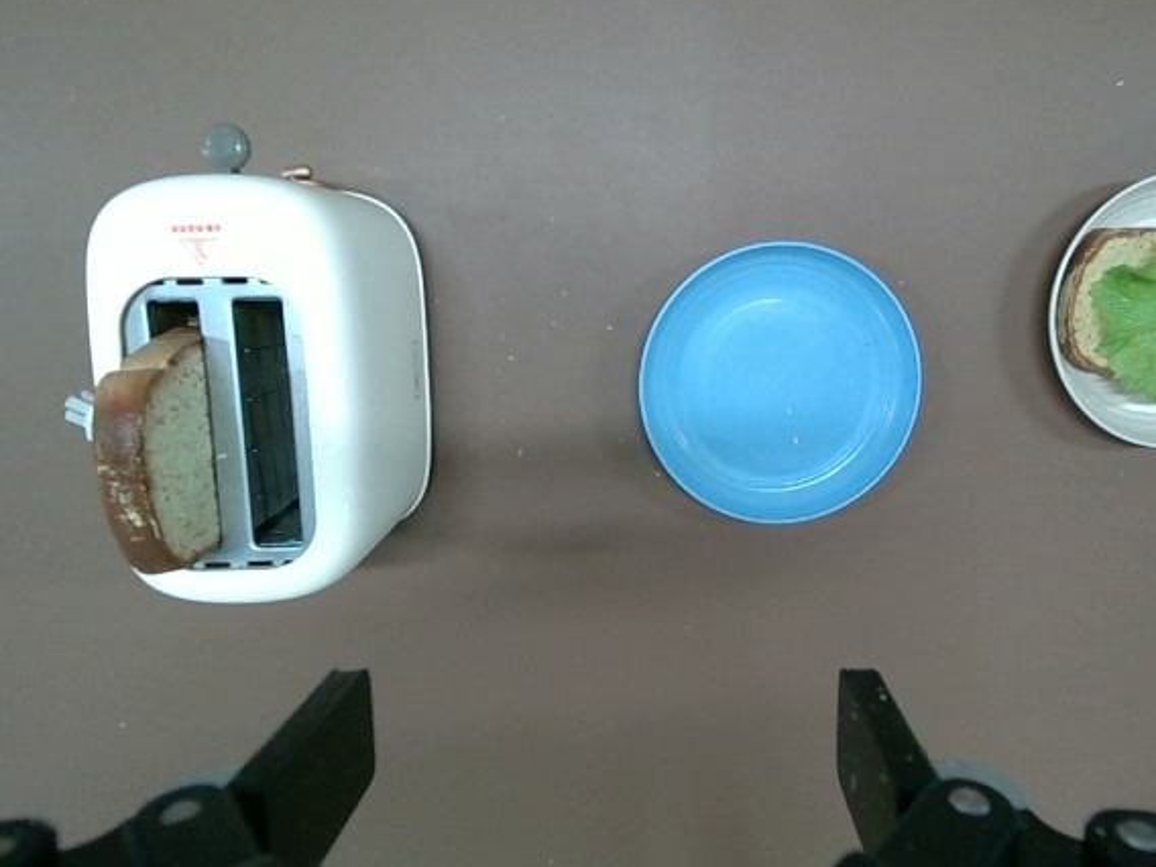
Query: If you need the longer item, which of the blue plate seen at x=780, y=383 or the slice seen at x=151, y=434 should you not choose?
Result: the slice
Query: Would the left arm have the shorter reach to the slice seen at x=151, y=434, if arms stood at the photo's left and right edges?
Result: yes
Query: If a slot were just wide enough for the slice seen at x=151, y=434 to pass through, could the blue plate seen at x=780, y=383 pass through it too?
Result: no
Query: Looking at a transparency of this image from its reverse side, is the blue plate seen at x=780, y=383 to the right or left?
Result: left
